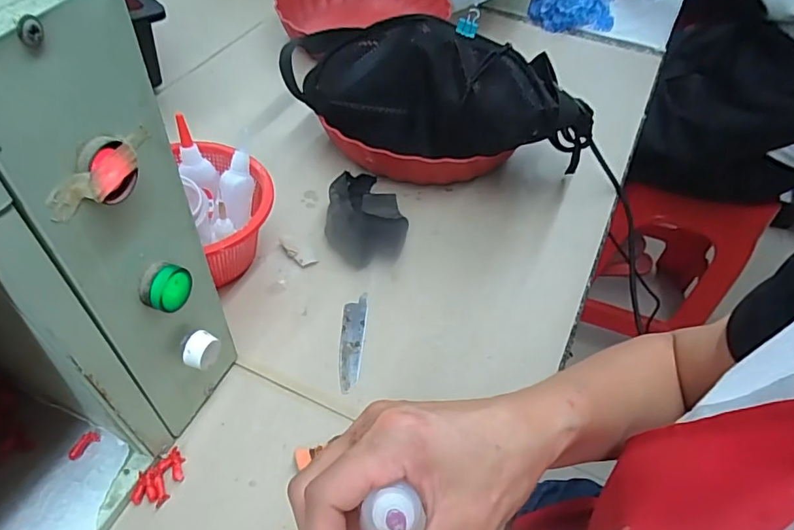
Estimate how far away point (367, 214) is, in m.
0.502
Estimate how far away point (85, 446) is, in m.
0.368
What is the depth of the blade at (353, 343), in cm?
45.7
